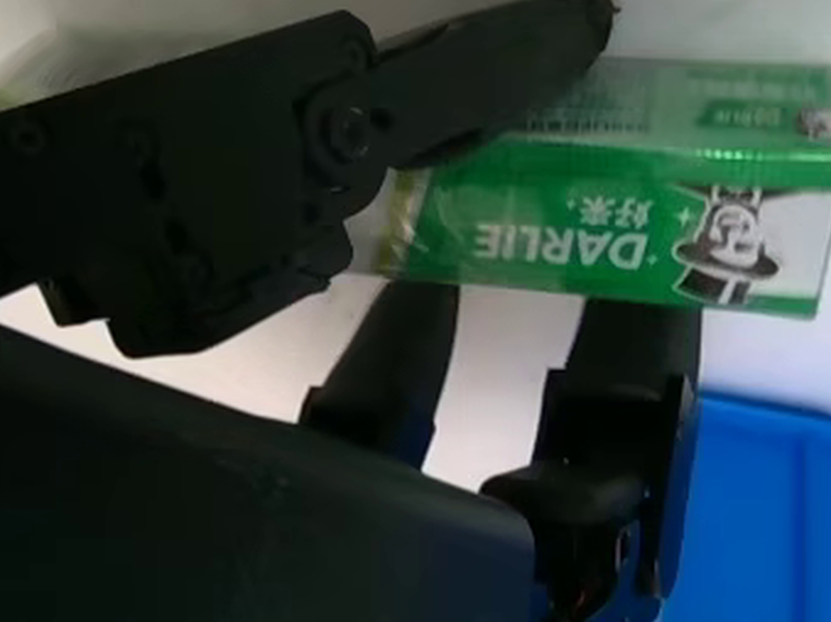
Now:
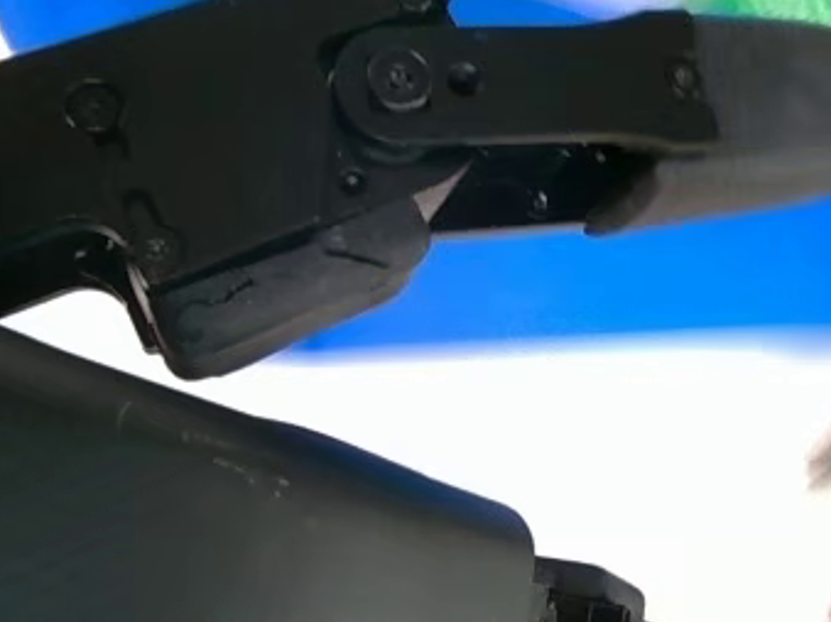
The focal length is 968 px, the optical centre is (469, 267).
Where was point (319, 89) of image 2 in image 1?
moved
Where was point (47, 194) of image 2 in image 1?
on the gripper
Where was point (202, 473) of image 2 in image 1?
on the gripper
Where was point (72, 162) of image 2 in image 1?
on the gripper
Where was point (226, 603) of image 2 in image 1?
on the gripper
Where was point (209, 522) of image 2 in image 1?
on the gripper
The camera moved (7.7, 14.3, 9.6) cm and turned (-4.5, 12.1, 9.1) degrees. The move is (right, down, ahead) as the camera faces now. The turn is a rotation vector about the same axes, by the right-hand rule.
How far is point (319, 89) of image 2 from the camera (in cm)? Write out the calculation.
Same point in image 1: it moved, so can't triangulate
Estimated depth ≈ 8.6 cm
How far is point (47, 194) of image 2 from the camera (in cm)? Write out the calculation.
Same point in image 1: it moves with the camera, so can't triangulate
Estimated depth ≈ 7.6 cm
